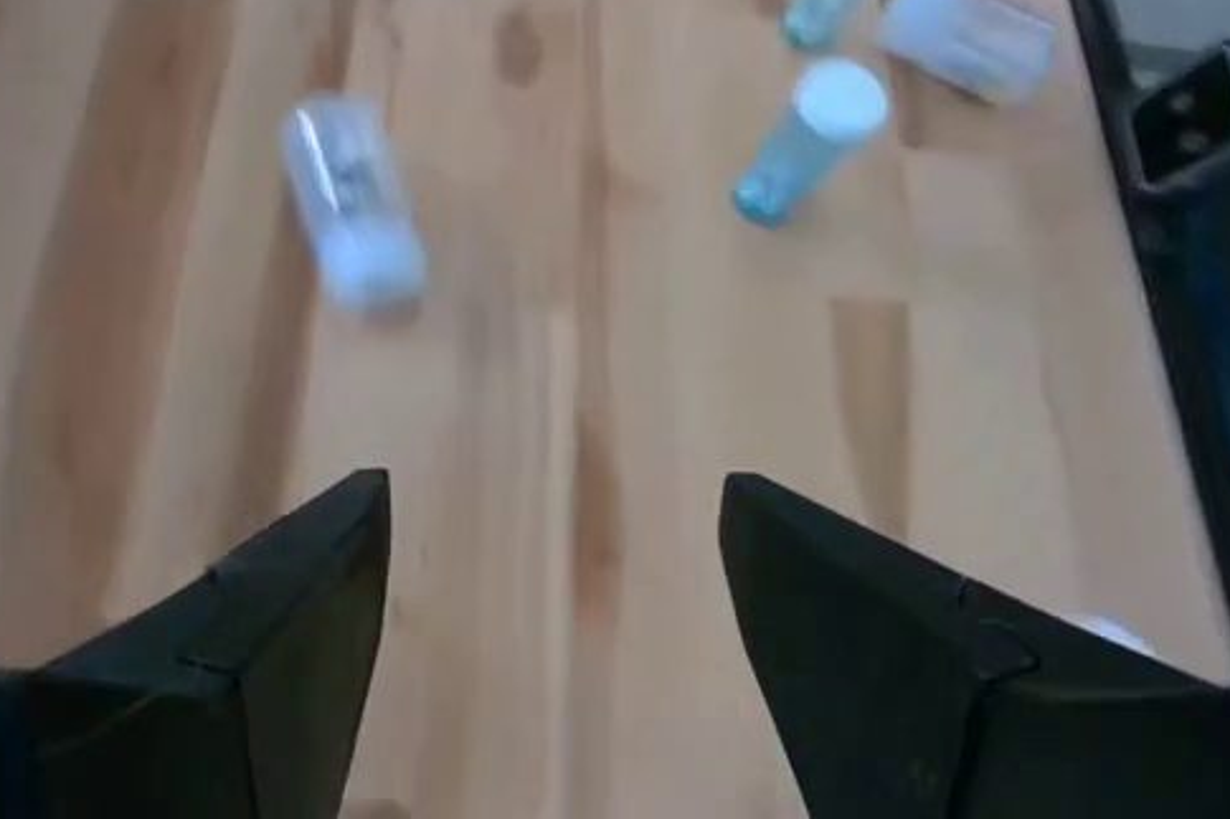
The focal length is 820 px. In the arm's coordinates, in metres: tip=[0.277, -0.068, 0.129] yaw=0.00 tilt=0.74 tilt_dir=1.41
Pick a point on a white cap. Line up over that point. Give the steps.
White cap: at (838, 97)
Going straight down, the gripper lands at: (464, 615)
Gap right in the image ≈ 0.110 m
Gap up in the image ≈ 0.150 m
Image right, in the arm's axes = (cos(yaw), sin(yaw)) = (cos(0.00), sin(0.00)) = (1.000, 0.000)
Image up, in the arm's axes = (-sin(yaw), cos(yaw)) = (0.000, 1.000)
Move = gap right * image right + gap up * image up = 0.110 * (1.000, 0.000) + 0.150 * (0.000, 1.000) = (0.110, 0.150) m
Target = tip + move = (0.277, -0.068) + (0.110, 0.150) = (0.387, 0.082) m
Distance to move = sqrt(0.110^2 + 0.150^2) = 0.186 m
Lined up before moving (within 0.02 m)? 0.186 >= 0.02, so no
